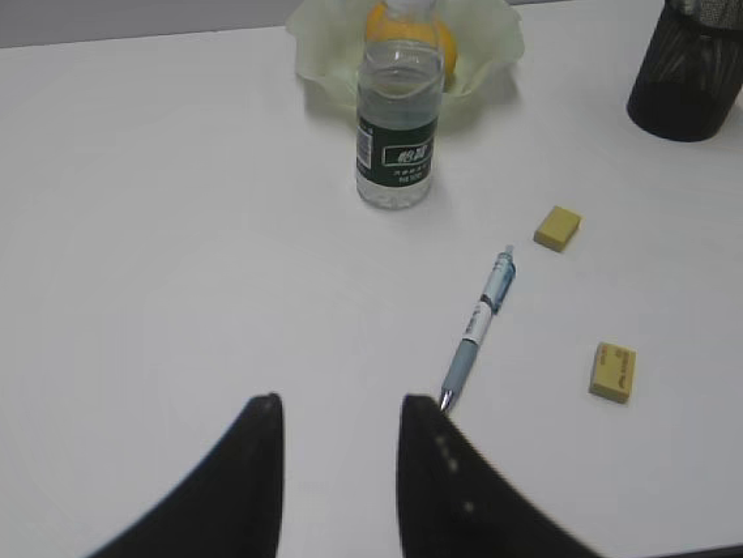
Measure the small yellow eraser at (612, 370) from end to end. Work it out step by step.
Real size ≈ 3.3 cm
Endpoints: (608, 398), (617, 346)
Apparent size = sqrt((617 - 608)^2 + (398 - 346)^2) = 53 px
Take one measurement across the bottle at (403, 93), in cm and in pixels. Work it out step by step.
Real size ≈ 5.6 cm
Endpoints: (358, 93), (440, 94)
Apparent size = sqrt((440 - 358)^2 + (94 - 93)^2) = 82 px
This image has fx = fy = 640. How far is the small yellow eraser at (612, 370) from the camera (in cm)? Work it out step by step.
Distance = focal length * real size / apparent size = 640 * 3.3 / 53 = 39.8 cm
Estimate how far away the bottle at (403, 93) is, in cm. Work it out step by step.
Distance = focal length * real size / apparent size = 640 * 5.6 / 82 = 43.7 cm
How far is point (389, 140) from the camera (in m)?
0.45
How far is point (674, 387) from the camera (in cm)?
39.2
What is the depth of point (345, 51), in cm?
63.7
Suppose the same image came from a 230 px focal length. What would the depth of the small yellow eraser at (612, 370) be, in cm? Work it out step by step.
Distance = focal length * real size / apparent size = 230 * 3.3 / 53 = 14.3 cm
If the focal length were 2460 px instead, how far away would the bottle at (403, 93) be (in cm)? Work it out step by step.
Distance = focal length * real size / apparent size = 2460 * 5.6 / 82 = 168.0 cm
